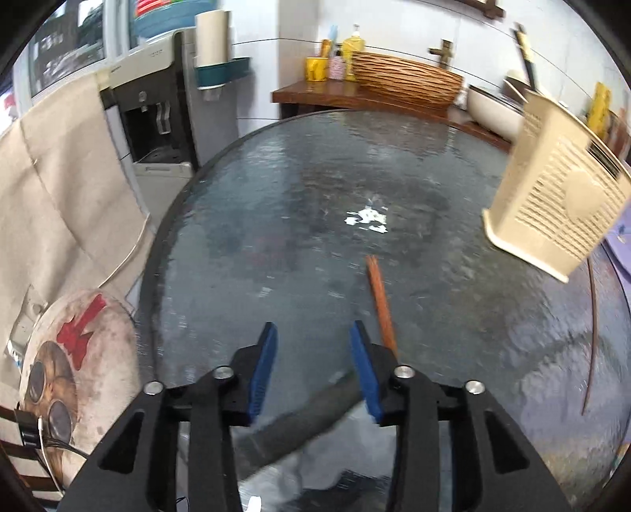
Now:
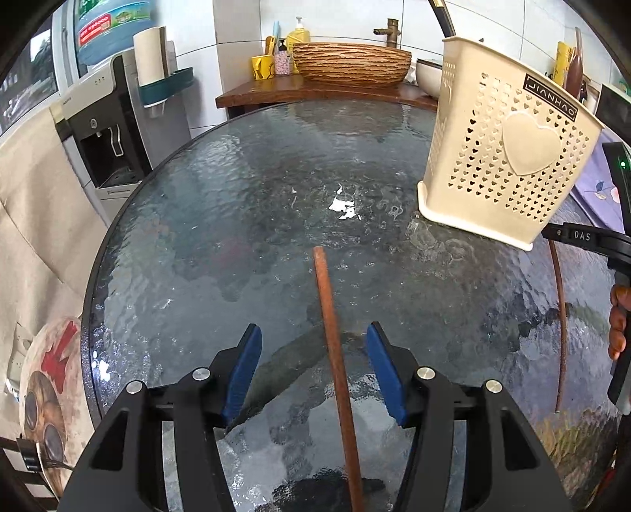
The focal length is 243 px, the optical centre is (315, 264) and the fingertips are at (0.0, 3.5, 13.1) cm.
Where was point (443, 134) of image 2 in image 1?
[520, 176]
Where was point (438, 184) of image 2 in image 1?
[508, 216]
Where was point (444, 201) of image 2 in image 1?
[509, 230]
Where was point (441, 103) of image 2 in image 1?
[518, 148]
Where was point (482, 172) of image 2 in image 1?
[544, 212]
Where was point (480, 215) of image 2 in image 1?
[535, 247]
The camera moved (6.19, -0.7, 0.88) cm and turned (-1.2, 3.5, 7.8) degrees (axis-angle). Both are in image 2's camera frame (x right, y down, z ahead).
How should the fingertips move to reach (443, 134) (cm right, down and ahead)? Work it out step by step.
Same point in image 1: (520, 176)
Lens distortion: too large to triangulate
Depth ~ 13.8 cm
Right of the camera ~ 9.3 cm
Down from the camera ~ -9.4 cm
Offset = (right, down, depth) - fingertips = (9.3, -9.4, 13.8) - (0.0, 3.5, 13.1) = (9.3, -12.9, 0.7) cm
If I closed now, would that point be between the fingertips? no
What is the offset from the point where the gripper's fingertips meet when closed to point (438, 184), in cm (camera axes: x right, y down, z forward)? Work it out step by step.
Same point in image 1: (508, 216)
Lens distortion: too large to triangulate
Depth ~ 16.6 cm
Right of the camera ~ 9.8 cm
Down from the camera ~ -6.4 cm
Offset = (right, down, depth) - fingertips = (9.8, -6.4, 16.6) - (0.0, 3.5, 13.1) = (9.8, -9.9, 3.5) cm
If I closed now, would that point be between the fingertips? no
